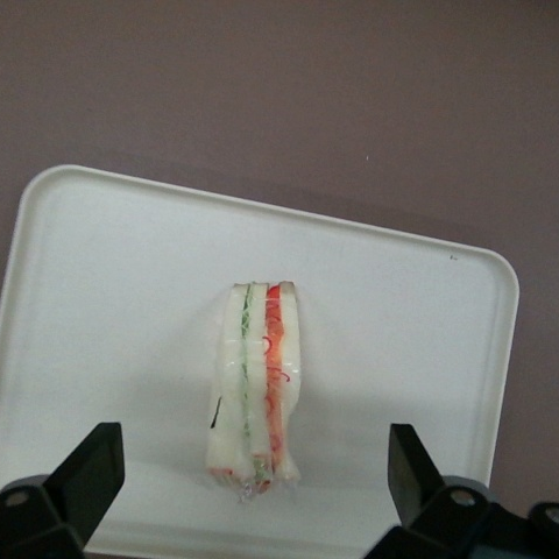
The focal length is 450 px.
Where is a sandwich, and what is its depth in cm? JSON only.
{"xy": [256, 389], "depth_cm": 26.5}
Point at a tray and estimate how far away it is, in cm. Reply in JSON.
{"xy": [93, 303], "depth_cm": 32.5}
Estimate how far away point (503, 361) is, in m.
0.360
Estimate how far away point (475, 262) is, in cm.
36.3
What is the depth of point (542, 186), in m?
0.376
